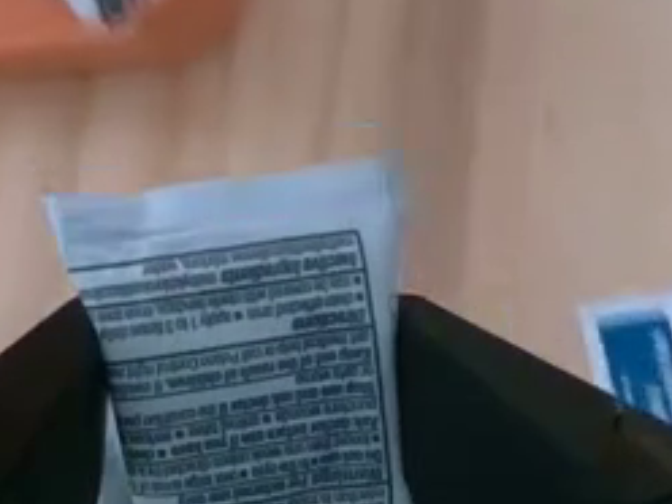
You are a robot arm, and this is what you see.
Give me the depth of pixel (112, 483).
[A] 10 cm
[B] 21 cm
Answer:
A
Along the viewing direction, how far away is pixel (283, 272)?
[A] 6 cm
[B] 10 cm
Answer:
B
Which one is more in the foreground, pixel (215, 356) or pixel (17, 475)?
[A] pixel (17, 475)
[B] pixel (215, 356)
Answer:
A
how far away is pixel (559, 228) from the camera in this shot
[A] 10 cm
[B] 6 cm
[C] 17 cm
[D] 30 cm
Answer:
D
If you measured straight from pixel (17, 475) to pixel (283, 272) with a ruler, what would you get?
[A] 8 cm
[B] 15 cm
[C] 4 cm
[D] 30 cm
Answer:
C
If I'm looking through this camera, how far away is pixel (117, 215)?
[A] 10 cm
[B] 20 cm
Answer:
A
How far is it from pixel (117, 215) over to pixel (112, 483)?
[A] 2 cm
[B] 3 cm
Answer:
B
